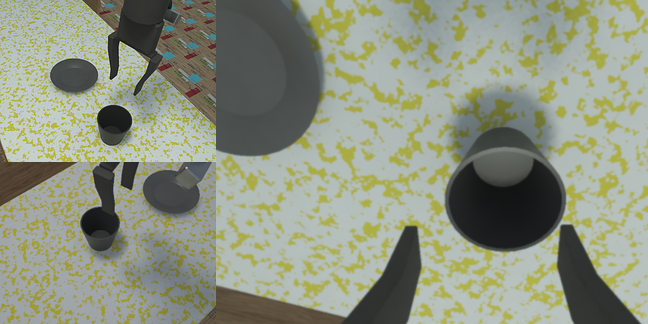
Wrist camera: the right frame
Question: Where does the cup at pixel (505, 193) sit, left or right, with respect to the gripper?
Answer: right

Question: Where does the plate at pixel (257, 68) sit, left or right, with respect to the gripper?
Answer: left

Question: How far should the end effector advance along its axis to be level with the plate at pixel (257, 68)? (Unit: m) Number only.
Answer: 0.168

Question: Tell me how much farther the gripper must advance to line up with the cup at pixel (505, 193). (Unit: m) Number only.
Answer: 0.155

